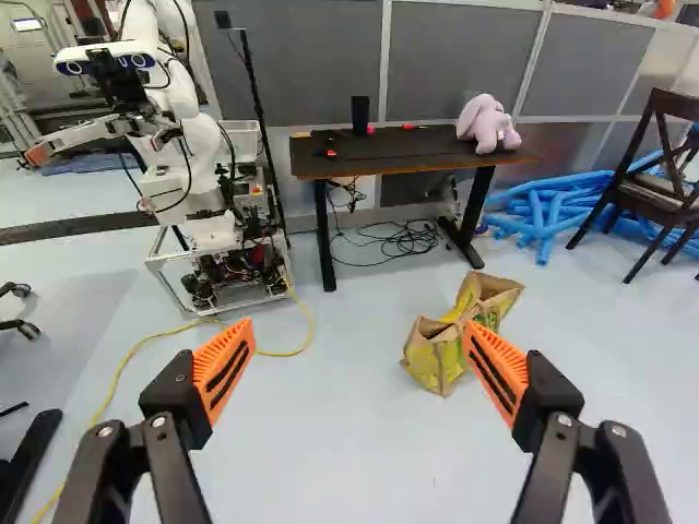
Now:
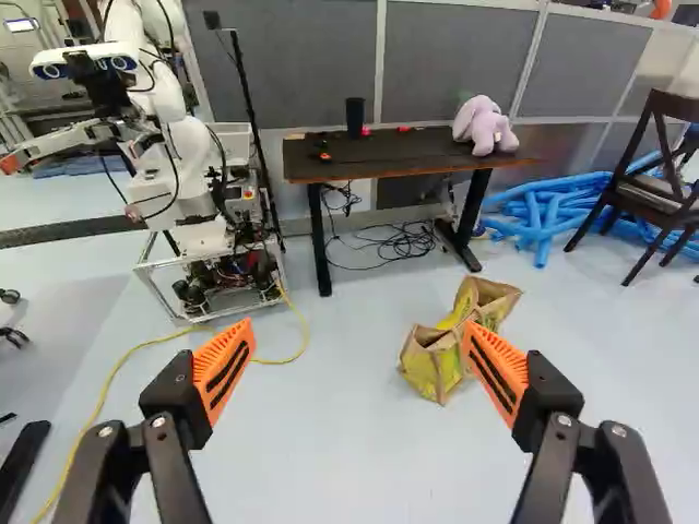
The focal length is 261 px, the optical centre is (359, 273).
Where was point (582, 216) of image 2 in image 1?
[584, 214]
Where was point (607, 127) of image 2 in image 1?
[610, 126]
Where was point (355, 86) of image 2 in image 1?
[360, 85]
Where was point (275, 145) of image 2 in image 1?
[282, 143]
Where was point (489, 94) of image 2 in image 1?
[493, 93]
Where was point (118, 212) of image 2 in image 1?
[126, 208]
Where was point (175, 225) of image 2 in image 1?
[186, 219]
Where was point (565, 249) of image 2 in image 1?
[567, 247]
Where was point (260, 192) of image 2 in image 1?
[267, 189]
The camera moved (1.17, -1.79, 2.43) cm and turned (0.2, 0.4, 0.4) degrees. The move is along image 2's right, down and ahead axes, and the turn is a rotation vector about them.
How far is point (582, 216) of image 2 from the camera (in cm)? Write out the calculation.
Same point in image 1: (584, 214)
Lens distortion: small
Corrected for the turn = (584, 214) rotated by (-0.2, -0.4, -0.4) degrees = (580, 214)
Shift in x = 580 - 582 = -2 px, too small to triangulate
Depth ≈ 166.5 cm
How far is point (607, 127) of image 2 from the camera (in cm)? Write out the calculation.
Same point in image 1: (610, 126)
Lens distortion: too large to triangulate
Depth ≈ 174.8 cm
